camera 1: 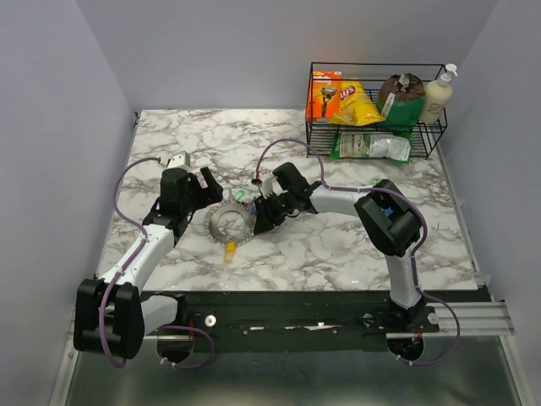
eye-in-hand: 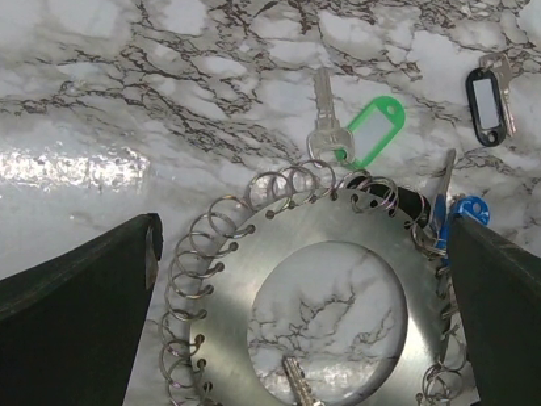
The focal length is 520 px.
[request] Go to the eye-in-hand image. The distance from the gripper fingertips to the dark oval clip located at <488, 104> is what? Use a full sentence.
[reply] The Euclidean distance from the gripper fingertips to the dark oval clip located at <488, 104> is 203 millimetres.
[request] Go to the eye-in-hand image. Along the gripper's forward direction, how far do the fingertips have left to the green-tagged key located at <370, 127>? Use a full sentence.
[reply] The gripper's remaining advance to be level with the green-tagged key located at <370, 127> is 116 millimetres.
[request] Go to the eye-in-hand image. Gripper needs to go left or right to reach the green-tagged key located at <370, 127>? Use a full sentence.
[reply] In the photo, the green-tagged key located at <370, 127> is found to the right of the gripper.
